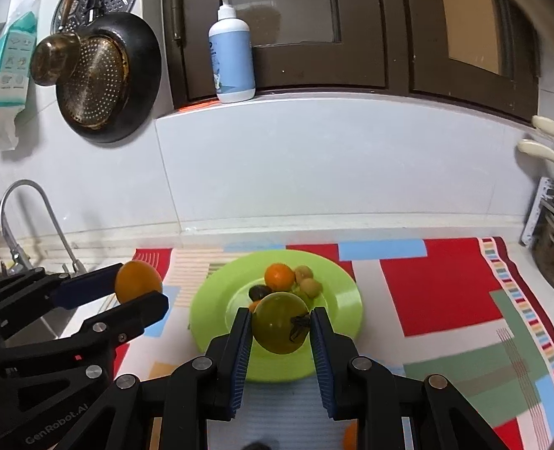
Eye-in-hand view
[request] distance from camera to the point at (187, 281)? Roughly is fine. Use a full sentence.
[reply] The depth of the point at (187, 281) is 39 centimetres.
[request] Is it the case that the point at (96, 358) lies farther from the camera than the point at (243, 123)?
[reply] No
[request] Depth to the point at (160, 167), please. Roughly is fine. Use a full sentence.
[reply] The range from the camera to the point at (160, 167) is 39 centimetres.
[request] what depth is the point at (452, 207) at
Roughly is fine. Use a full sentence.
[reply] The point at (452, 207) is at a depth of 39 centimetres.
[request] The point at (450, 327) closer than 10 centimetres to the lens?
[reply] No
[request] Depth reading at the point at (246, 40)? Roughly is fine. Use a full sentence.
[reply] In camera coordinates, the point at (246, 40) has a depth of 30 centimetres.
